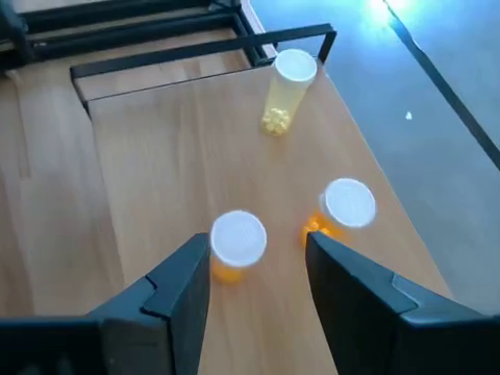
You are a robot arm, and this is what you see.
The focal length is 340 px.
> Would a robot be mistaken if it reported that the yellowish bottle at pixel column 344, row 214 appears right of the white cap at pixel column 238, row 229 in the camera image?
no
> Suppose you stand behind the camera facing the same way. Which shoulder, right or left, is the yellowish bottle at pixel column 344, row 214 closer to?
right
